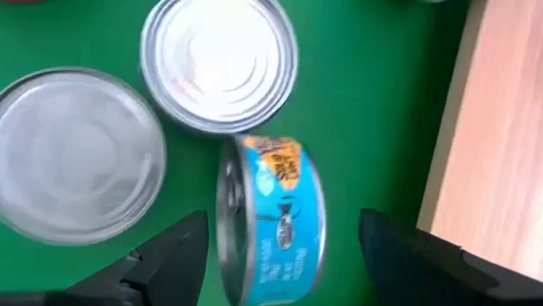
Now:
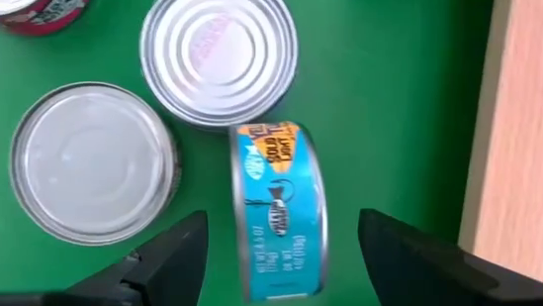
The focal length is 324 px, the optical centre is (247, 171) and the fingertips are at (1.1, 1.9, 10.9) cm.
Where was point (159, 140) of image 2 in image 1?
[151, 139]
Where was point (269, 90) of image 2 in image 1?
[267, 102]
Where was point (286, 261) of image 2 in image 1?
[286, 273]
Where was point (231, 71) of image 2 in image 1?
[232, 80]
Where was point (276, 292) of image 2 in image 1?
[271, 300]
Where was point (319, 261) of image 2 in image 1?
[314, 274]
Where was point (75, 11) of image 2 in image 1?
out of view
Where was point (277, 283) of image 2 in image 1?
[274, 292]
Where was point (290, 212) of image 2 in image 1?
[296, 228]
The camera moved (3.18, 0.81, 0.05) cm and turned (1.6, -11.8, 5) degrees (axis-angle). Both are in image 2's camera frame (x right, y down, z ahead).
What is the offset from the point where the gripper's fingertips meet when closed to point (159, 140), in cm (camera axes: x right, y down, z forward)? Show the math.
In image 1: (151, 139)
Lens distortion: small
With the camera's turn undone = (151, 139) rotated by (-1.6, 11.8, -5) degrees = (218, 154)
Parallax in x = 218 - 159 = 59 px
Pixels from centre = 218 - 247 = -29 px
Depth = (focal length * move right - pixels from centre * move ahead) / parallax = (324 * 3.18 - (-29) * 0.05) / 59 = (1030.32 - (-1.45)) / 59 = 1031.77 / 59 = 17.5 cm
Right of the camera = (x - centre x) * depth / focal length = (159 - 247) * 17.5 / 324 = -4.8 cm
Down from the camera = (y - centre y) * depth / focal length = (140 - 171) * 17.5 / 324 = -1.7 cm
From the fingertips = (right, down, depth) - fingertips = (-4.8, -1.7, 17.5) - (1.1, 1.9, 10.9) = (-5.9, -3.6, 6.6) cm
Between the fingers? no
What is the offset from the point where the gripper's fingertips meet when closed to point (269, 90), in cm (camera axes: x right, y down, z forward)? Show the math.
In image 1: (267, 102)
Lens distortion: small
With the camera's turn undone = (267, 102) rotated by (-1.6, 11.8, -5) degrees = (329, 105)
Parallax in x = 329 - 269 = 60 px
Pixels from centre = 329 - 247 = 82 px
Depth = (focal length * move right - pixels from centre * move ahead) / parallax = (324 * 3.18 - 82 * 0.05) / 60 = (1030.32 - 4.1) / 60 = 1026.22 / 60 = 17.1 cm
Right of the camera = (x - centre x) * depth / focal length = (269 - 247) * 17.1 / 324 = 1.2 cm
Down from the camera = (y - centre y) * depth / focal length = (90 - 171) * 17.1 / 324 = -4.3 cm
From the fingertips = (right, down, depth) - fingertips = (1.2, -4.3, 17.1) - (1.1, 1.9, 10.9) = (0.1, -6.2, 6.2) cm
Between the fingers? no
